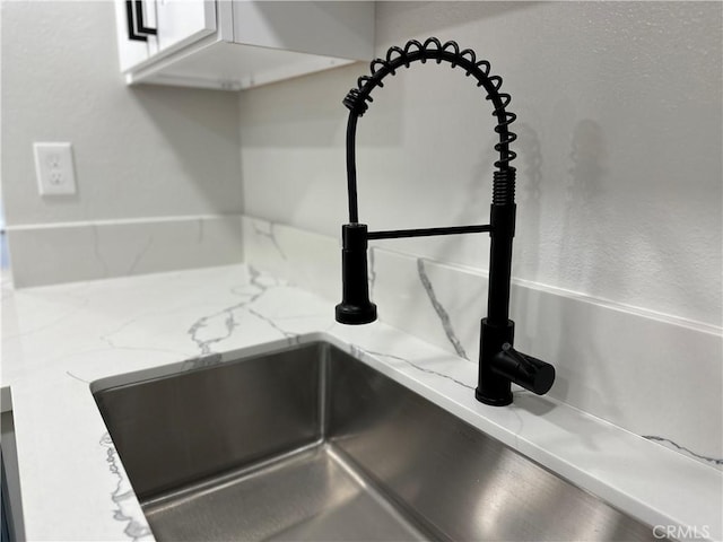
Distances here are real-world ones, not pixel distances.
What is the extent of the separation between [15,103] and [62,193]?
21 cm

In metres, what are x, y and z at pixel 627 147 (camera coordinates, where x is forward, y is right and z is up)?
(0.57, 0.29, 0.14)

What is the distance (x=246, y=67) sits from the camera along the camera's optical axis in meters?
1.08

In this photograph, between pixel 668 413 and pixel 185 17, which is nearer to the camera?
pixel 668 413

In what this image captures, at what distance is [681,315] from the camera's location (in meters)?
0.54

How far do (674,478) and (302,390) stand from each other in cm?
60

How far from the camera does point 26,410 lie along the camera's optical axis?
652 millimetres

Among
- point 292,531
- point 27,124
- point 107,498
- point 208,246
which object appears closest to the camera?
point 107,498

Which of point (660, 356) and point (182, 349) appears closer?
point (660, 356)

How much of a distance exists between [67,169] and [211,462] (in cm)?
77

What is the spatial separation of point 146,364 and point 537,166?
2.11 feet

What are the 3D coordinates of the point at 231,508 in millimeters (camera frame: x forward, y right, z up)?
(812, -207, -376)

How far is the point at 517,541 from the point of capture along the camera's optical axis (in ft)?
2.04

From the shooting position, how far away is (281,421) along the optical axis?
93 cm

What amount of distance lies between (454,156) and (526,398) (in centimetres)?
37

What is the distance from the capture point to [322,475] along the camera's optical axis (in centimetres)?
88

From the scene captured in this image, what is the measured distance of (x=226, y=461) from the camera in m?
0.88

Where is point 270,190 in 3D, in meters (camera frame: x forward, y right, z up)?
(1.32, -0.23, 0.21)

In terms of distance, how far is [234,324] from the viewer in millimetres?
975

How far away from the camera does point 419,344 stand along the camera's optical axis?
2.84 ft

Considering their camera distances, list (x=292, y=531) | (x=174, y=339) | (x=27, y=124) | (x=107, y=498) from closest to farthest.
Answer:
(x=107, y=498) < (x=292, y=531) < (x=174, y=339) < (x=27, y=124)

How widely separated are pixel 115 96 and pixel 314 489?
3.30ft
